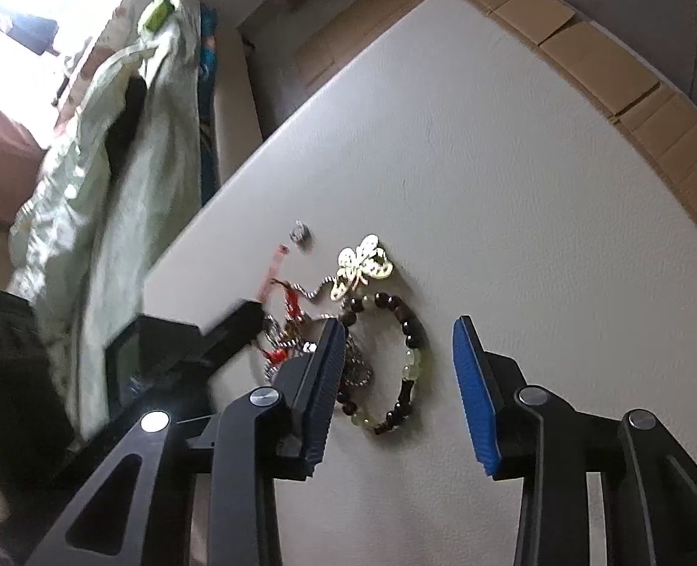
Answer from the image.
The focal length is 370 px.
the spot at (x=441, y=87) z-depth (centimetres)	19.6
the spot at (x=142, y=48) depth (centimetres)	62.6
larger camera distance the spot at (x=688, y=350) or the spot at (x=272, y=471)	spot at (x=688, y=350)
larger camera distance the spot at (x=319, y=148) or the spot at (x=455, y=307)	spot at (x=319, y=148)
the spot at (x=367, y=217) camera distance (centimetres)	21.5
